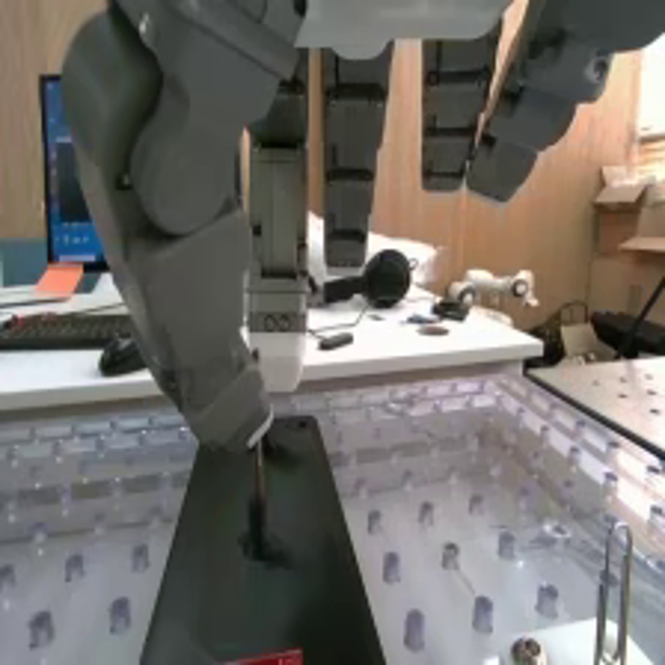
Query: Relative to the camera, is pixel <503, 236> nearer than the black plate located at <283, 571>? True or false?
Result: False.
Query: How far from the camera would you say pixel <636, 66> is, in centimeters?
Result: 276.1
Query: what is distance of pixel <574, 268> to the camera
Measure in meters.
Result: 2.886
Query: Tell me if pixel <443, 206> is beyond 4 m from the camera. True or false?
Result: False.
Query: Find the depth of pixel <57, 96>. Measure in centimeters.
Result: 86.9
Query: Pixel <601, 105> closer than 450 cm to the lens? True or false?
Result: True.
